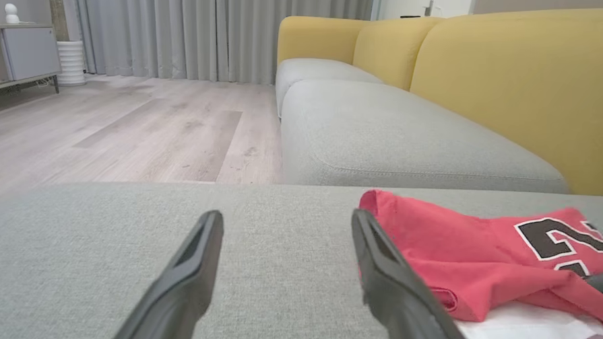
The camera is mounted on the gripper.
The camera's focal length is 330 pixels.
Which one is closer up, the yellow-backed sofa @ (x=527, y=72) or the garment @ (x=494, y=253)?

garment

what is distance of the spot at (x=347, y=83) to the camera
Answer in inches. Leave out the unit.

55.6

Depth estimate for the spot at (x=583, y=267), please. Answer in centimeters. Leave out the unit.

23.9

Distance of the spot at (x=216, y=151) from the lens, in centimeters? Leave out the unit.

156.1

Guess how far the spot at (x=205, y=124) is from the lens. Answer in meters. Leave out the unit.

1.961

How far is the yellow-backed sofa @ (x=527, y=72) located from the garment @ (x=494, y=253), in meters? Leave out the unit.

0.840

